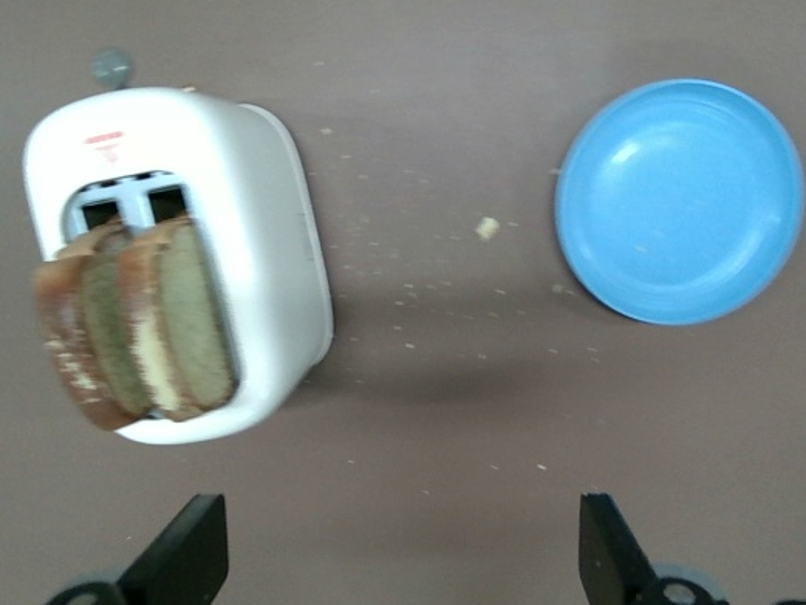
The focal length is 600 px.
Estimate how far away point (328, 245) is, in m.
0.518
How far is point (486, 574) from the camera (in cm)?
57.1
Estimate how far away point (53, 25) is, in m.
0.490
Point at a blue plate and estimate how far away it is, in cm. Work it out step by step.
Pixel: (679, 203)
Edges: (556, 201), (803, 201)
Size in pixels = 803 − 556 = 247 px
Actual size ≈ 20.1 cm
Distance = focal length × actual size ÷ size in pixels = 600 × 20.1 ÷ 247 = 48.8 cm
